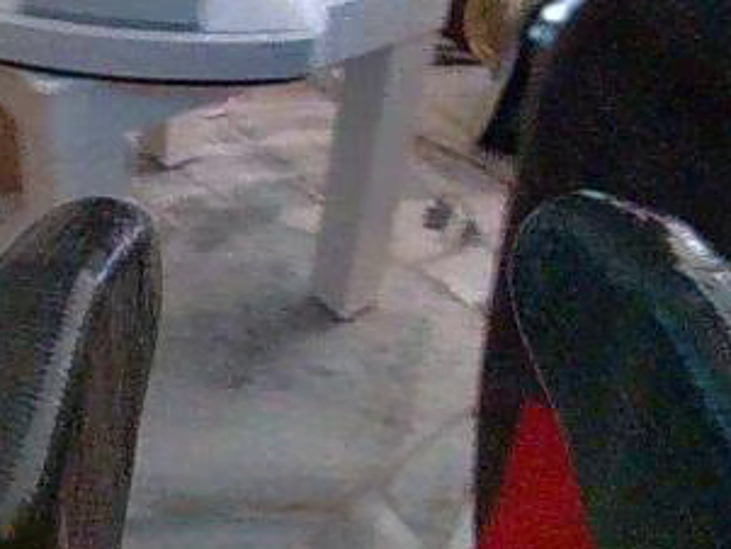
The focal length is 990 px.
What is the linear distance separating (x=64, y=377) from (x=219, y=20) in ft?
1.564

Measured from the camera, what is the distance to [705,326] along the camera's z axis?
7.4cm

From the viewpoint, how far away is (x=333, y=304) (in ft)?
2.945

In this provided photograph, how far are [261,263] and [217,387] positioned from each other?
157 mm

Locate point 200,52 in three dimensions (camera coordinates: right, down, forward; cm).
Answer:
(-8.7, -11.8, 51.1)

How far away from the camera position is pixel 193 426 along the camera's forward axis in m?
0.801

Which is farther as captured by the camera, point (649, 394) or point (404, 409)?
point (404, 409)

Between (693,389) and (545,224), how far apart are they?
3.4 cm

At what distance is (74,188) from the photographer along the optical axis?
22.74 inches

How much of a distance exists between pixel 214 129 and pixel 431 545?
21.05 inches

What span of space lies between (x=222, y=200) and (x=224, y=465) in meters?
0.318

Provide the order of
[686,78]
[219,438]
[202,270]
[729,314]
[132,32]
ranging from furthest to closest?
[202,270] → [219,438] → [132,32] → [686,78] → [729,314]

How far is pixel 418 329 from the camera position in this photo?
36.45 inches

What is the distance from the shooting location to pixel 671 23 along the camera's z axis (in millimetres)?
345

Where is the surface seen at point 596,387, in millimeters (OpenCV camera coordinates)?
(20, 10, 90)

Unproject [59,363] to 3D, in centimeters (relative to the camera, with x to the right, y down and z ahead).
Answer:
(-2.1, 0.6, 6.7)

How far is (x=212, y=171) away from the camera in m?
1.039

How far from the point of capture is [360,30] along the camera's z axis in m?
0.682

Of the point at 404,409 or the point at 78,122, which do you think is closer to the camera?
the point at 78,122

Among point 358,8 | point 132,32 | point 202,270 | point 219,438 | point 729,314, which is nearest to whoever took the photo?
point 729,314

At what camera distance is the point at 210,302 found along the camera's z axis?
0.899 meters

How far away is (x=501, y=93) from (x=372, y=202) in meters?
0.326

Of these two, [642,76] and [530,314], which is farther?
[642,76]
